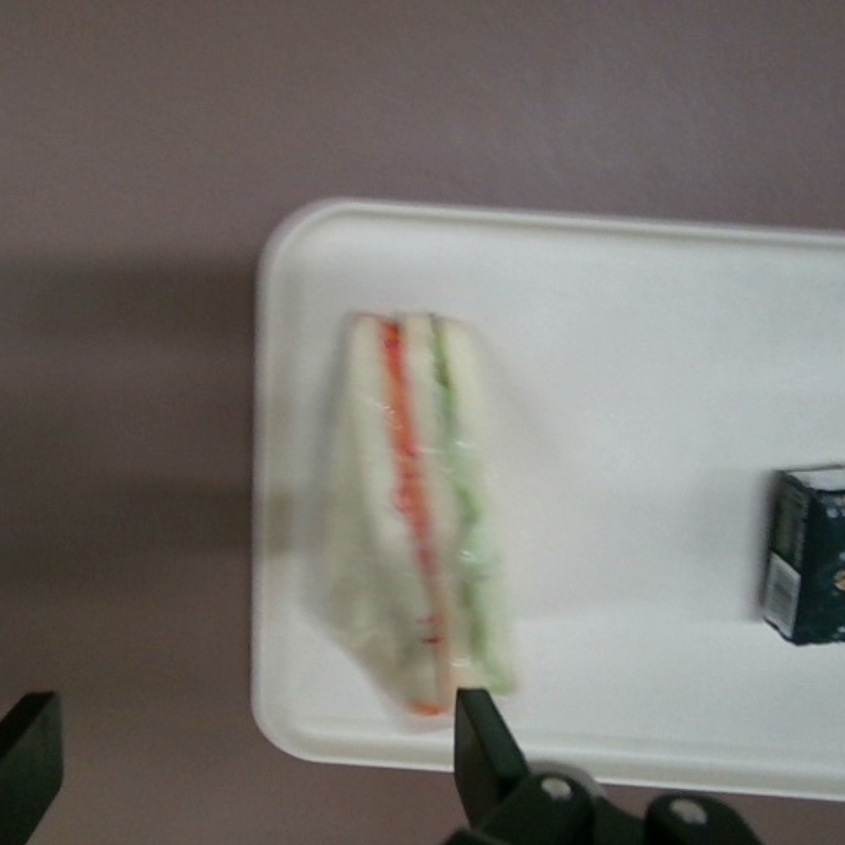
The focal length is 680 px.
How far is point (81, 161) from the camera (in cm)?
27.6
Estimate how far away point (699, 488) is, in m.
0.30
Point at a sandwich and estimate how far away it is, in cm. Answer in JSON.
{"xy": [419, 518], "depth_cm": 29.8}
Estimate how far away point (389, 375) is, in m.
0.29
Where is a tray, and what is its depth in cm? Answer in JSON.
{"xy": [632, 317], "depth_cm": 28.2}
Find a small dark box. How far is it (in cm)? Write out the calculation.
Position in the image: (842, 551)
Endpoints: (836, 465), (836, 643)
Size in the image = 643 − 465 = 178 px
True size ≈ 7.7 cm
Distance = focal length × true size / size in the image = 680 × 7.7 / 178 = 29.4 cm
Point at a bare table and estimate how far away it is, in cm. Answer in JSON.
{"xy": [53, 212], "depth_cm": 28.3}
